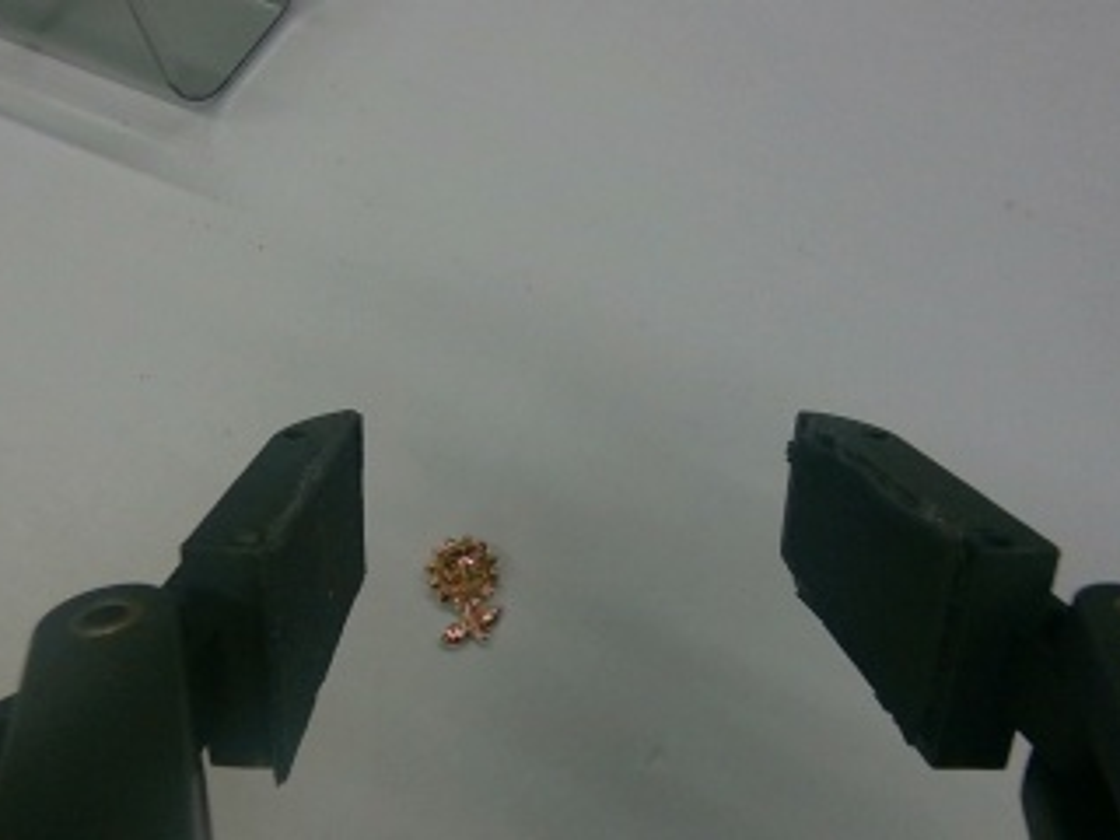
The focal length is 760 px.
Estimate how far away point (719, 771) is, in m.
0.145
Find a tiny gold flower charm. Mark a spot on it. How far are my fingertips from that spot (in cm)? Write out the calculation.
Where the fingertips would meet: at (566, 463), depth ≈ 11.2 cm
Tiny gold flower charm: at (460, 589), depth ≈ 15.8 cm
Ahead = object depth − fingertip depth = 15.8 − 11.2 = 4.6 cm
Right of the fingertips ≈ -1.8 cm
Down from the fingertips ≈ 2.9 cm
Distance = √(ahead² + right² + down²) = √(4.6² + (-1.8)² + 2.9²) = 5.7 cm
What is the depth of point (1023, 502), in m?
0.169
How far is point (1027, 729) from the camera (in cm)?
6.8
